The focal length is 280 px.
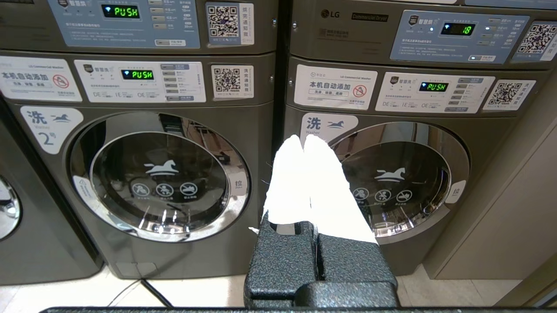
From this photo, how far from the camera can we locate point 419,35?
1.990ft

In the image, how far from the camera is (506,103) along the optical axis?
29.09 inches

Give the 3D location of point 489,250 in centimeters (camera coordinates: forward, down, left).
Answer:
(117.7, 39.8, -89.0)

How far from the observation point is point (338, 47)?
2.057 feet

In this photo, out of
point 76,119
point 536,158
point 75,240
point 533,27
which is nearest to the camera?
point 533,27

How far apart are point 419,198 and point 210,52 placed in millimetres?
795

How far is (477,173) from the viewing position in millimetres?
913

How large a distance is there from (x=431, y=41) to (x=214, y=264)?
109.3 centimetres

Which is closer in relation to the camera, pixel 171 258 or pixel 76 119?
pixel 76 119

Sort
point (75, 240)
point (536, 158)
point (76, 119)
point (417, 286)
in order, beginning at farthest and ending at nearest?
point (417, 286) > point (75, 240) > point (536, 158) > point (76, 119)

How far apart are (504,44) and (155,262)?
132.6cm

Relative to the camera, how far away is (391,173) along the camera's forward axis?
87.2 cm

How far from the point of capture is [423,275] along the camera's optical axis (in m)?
1.30

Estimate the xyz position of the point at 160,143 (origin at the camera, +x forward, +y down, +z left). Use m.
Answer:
(0.791, -0.038, 0.332)

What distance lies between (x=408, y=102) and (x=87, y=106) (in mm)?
799

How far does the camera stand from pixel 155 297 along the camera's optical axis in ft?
3.84

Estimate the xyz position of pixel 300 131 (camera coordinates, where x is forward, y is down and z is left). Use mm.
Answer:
(764, -67, -56)

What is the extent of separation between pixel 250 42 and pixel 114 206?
0.70m

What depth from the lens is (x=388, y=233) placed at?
101.9cm

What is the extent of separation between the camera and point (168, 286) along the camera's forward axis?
120.8 cm

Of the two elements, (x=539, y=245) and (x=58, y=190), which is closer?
(x=58, y=190)

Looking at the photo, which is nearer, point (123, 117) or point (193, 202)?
point (123, 117)

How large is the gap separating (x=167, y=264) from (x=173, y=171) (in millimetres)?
510
